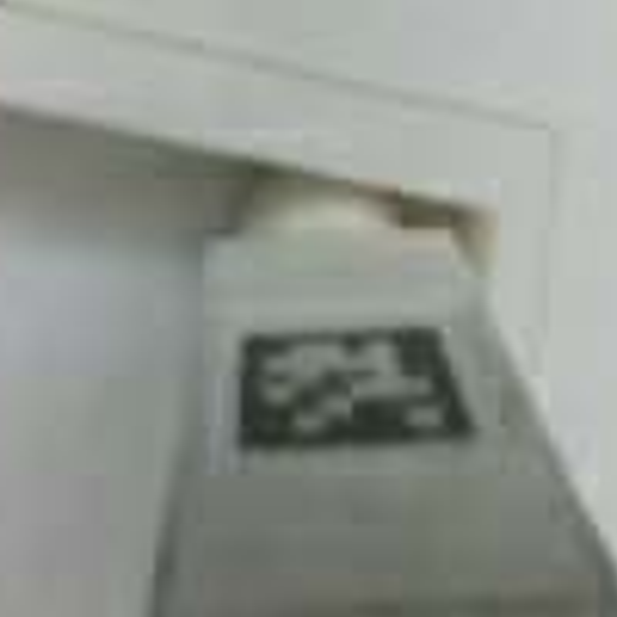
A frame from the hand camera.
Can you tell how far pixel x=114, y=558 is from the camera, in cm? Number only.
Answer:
15.8
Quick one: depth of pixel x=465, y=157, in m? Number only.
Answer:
0.126
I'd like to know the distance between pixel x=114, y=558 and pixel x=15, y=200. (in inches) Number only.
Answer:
1.4
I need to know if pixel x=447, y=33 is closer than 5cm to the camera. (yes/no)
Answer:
no
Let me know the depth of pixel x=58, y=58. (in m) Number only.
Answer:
0.122
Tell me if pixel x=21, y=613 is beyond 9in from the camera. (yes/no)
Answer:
no
